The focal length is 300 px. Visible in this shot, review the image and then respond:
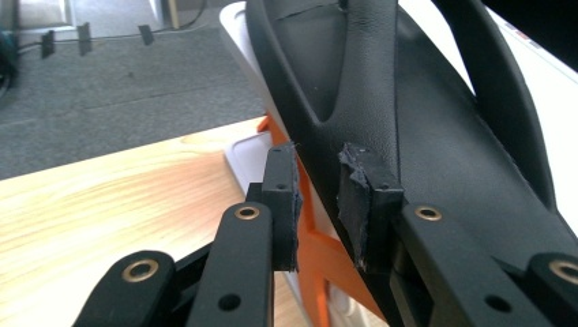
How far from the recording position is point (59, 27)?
1277 millimetres

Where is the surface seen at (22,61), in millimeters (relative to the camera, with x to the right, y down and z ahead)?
(-1041, -396, 1151)

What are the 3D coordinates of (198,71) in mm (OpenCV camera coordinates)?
(-388, -398, 1282)

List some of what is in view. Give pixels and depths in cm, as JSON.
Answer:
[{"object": "sandal", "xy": [421, 123], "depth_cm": 17.2}]

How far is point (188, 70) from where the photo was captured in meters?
1.278

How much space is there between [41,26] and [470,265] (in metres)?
1.739

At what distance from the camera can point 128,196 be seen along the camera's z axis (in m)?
0.297

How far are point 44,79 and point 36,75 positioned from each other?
38 millimetres

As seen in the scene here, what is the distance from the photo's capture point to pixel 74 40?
1261mm

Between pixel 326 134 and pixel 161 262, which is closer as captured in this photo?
pixel 161 262

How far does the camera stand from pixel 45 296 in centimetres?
24.2

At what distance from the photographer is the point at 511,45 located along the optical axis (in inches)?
9.65

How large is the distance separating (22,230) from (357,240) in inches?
12.54

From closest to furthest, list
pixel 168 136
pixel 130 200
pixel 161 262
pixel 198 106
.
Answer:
pixel 161 262, pixel 130 200, pixel 168 136, pixel 198 106

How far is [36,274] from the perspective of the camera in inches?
9.79

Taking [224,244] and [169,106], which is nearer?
[224,244]

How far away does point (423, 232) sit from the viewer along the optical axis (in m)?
0.066

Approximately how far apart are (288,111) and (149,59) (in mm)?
1344
